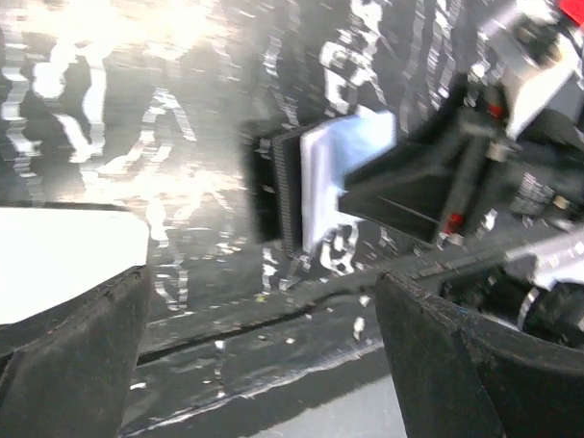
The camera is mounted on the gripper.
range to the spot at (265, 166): 34.5 cm
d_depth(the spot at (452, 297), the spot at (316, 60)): 19.2 cm
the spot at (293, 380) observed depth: 42.7 cm
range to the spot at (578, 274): 71.6 cm
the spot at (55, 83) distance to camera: 24.9 cm
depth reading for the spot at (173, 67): 28.6 cm
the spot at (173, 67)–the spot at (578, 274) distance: 73.5 cm
